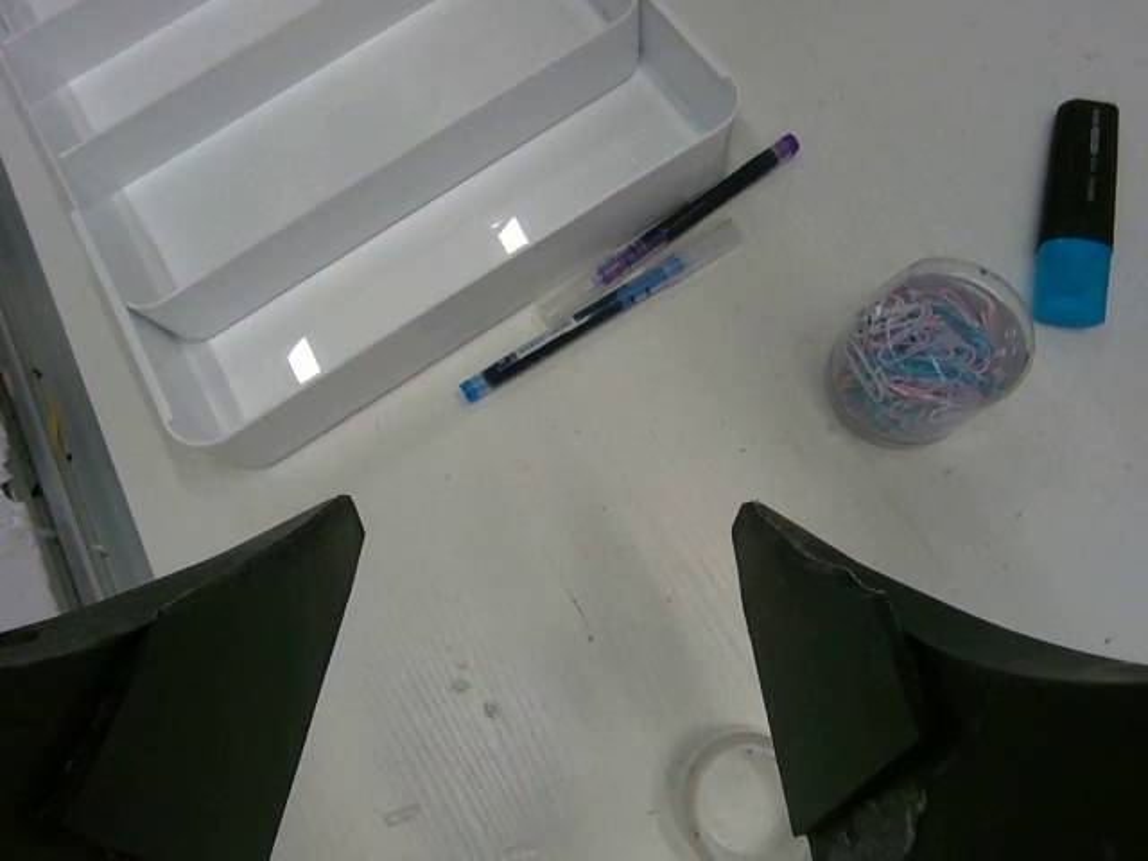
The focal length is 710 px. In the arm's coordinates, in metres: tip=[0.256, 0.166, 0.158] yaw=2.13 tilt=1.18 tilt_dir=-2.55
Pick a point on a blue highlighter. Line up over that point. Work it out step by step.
Blue highlighter: pixel (1078, 219)
Where the gripper would land: (587, 583)
Gap right in the picture ≈ 0.205 m
Gap up in the picture ≈ 0.144 m
Picture right, in the arm's axes = (cos(yaw), sin(yaw)) = (cos(2.13), sin(2.13)) = (-0.531, 0.848)
Picture up, in the arm's axes = (-sin(yaw), cos(yaw)) = (-0.848, -0.531)
Move = gap right × picture right + gap up × picture up = 0.205 × (-0.531, 0.848) + 0.144 × (-0.848, -0.531) = (-0.231, 0.097) m
Goal = tip + move = (0.256, 0.166) + (-0.231, 0.097) = (0.025, 0.263) m
Length of the move = √((-0.231)² + 0.097²) = 0.251 m
Lined up before moving (within 0.02 m)? 0.251 ≥ 0.02, so no
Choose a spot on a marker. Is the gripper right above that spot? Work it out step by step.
Marker: pixel (711, 246)
Where the gripper would land: (587, 583)
Gap right in the picture ≈ 0.056 m
Gap up in the picture ≈ 0.148 m
Picture right, in the arm's axes = (cos(yaw), sin(yaw)) = (cos(2.13), sin(2.13)) = (-0.531, 0.848)
Picture up, in the arm's axes = (-sin(yaw), cos(yaw)) = (-0.848, -0.531)
Move = gap right × picture right + gap up × picture up = 0.056 × (-0.531, 0.848) + 0.148 × (-0.848, -0.531) = (-0.155, -0.031) m
Goal = tip + move = (0.256, 0.166) + (-0.155, -0.031) = (0.101, 0.135) m
Length of the move = √((-0.155)² + (-0.031)²) = 0.158 m
Lined up (within 0.02 m)? 0.158 ≥ 0.02, so no
